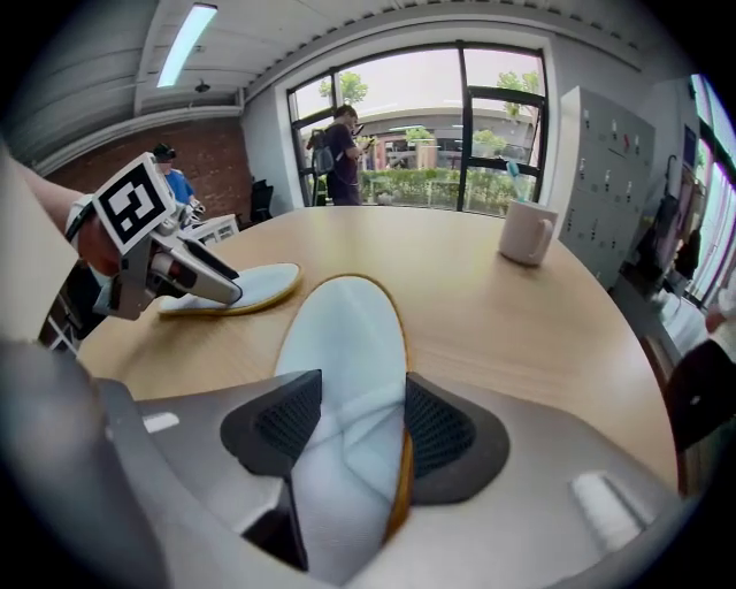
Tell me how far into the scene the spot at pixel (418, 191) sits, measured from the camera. It's roughly 2.048 m from the lens.
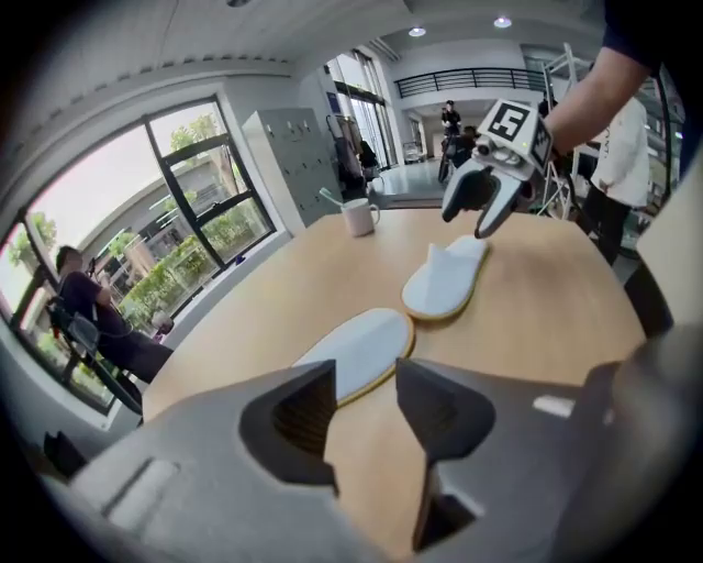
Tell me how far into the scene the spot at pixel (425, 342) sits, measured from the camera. It's roughly 0.200 m from the lens.
